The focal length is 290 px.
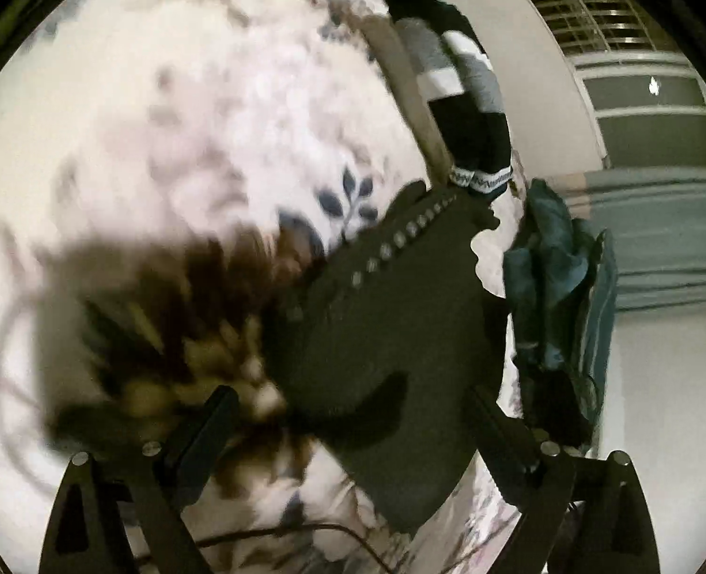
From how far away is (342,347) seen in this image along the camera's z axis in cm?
16.4

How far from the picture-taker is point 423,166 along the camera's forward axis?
11.46 inches

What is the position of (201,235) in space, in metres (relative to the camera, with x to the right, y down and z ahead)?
(-0.066, -0.023, 0.114)

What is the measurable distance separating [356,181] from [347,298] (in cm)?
8.6

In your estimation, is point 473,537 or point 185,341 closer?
point 185,341

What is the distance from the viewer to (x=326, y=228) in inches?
6.73

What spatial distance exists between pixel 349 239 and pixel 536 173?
149.5cm

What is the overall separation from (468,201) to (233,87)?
0.835 feet

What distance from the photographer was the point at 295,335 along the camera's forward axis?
14.1 centimetres

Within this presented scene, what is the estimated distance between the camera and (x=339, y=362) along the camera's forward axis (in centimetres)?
16.1

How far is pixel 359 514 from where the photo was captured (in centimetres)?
16.8

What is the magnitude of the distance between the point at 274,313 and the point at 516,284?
21.50 inches

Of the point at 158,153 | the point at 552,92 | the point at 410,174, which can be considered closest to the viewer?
the point at 158,153

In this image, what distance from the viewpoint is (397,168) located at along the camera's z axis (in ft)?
0.805

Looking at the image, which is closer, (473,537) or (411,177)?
(411,177)

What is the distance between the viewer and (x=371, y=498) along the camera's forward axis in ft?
0.590

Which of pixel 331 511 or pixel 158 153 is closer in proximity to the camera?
pixel 158 153

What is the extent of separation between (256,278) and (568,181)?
153.1 centimetres

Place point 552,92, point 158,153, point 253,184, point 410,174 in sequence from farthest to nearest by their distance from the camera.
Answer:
point 552,92 → point 410,174 → point 253,184 → point 158,153

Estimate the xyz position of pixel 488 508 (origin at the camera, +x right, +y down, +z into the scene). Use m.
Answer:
(0.326, 0.516, 0.488)

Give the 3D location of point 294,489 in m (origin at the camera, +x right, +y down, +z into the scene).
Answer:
(-0.033, 0.113, 0.133)

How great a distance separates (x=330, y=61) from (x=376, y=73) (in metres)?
0.077

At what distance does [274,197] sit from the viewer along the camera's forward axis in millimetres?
145
